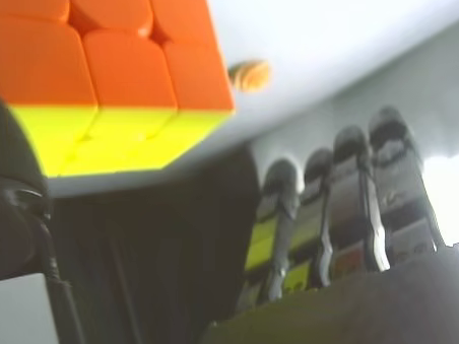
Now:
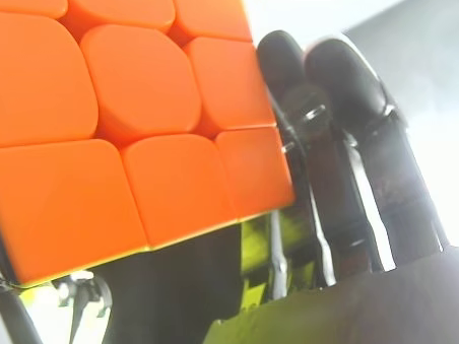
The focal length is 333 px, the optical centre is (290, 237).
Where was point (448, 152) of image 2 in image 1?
out of view
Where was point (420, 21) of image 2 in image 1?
[424, 68]
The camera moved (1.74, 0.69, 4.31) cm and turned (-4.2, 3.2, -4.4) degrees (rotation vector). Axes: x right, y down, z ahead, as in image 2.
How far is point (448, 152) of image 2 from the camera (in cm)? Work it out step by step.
Same point in image 1: out of view, so can't triangulate
Depth: about 36.4 cm
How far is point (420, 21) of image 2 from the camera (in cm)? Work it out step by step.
Same point in image 1: (424, 68)
Lens distortion: small
Corrected for the turn = (424, 68) rotated by (4.2, -3.2, 4.4) degrees = (421, 51)
Disparity in y = 51 - 21 = 30 px
Pixels from centre = 51 - 237 = -186 px
Depth = (focal length * move down - pixels from centre * move ahead) / disparity = (333 * 0.69 - (-186) * 4.31) / 30 = (229.77 - (-801.66)) / 30 = 1031.43 / 30 = 34.4 cm
